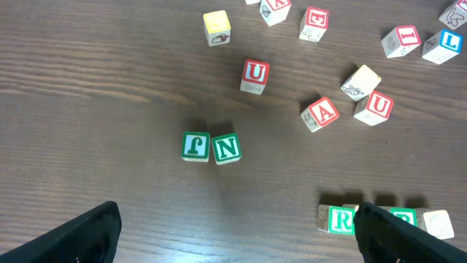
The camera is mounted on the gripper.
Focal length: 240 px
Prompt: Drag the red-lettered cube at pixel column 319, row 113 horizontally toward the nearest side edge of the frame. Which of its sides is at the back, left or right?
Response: Left

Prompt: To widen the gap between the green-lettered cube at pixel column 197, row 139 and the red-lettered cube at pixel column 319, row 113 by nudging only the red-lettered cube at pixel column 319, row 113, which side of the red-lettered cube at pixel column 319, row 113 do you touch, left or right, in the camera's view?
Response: Left

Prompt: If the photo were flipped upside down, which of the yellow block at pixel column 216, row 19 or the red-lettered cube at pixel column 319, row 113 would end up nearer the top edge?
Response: The red-lettered cube

